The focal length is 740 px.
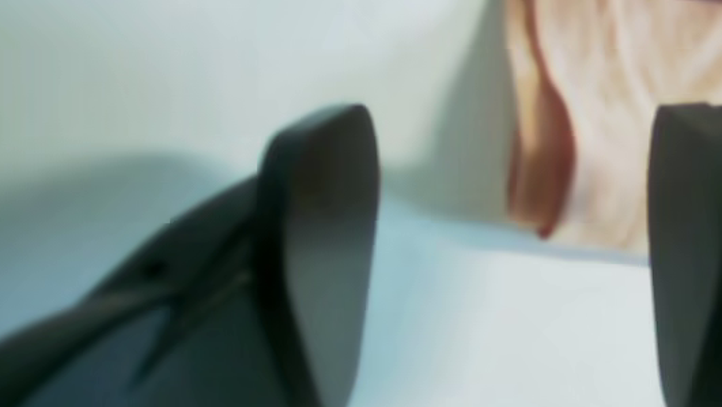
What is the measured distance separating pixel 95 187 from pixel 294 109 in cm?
4.2

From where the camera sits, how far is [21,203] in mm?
165

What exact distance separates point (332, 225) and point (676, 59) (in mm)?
99

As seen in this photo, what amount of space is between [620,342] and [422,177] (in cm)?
5.8

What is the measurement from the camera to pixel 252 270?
0.291 feet

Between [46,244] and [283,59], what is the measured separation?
60 mm

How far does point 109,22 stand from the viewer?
0.169 meters

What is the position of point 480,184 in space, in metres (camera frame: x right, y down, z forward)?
(0.027, -0.004, 0.163)

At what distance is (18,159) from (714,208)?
13.8cm

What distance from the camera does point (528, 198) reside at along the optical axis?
152 millimetres

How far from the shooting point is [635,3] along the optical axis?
160 mm

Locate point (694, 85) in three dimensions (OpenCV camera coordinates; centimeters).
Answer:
(7.6, -2.7, 15.7)

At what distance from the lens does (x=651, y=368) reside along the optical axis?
0.157 m

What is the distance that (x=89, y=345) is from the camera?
73 mm

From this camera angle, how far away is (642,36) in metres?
0.158

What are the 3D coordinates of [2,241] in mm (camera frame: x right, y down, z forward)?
(-68, 7, 165)

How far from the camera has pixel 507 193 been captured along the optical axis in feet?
0.518
